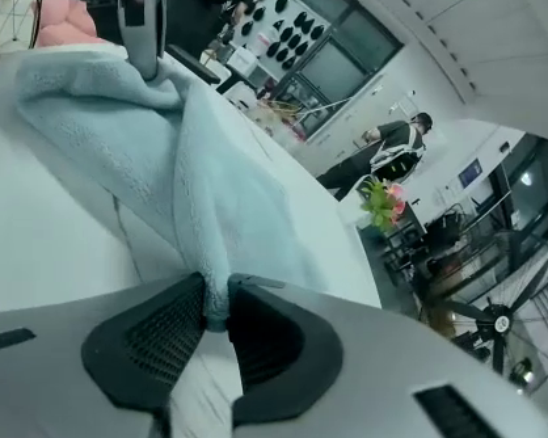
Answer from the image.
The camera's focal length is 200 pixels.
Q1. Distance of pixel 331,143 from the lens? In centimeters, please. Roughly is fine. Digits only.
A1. 247

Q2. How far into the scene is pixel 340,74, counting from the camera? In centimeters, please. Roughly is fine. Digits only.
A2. 255

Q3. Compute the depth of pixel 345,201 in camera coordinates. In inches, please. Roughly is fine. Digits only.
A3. 20

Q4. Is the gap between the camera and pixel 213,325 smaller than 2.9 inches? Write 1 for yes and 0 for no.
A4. 0

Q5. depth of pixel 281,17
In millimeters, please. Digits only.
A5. 2157

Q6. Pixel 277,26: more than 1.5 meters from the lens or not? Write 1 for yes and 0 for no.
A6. 1

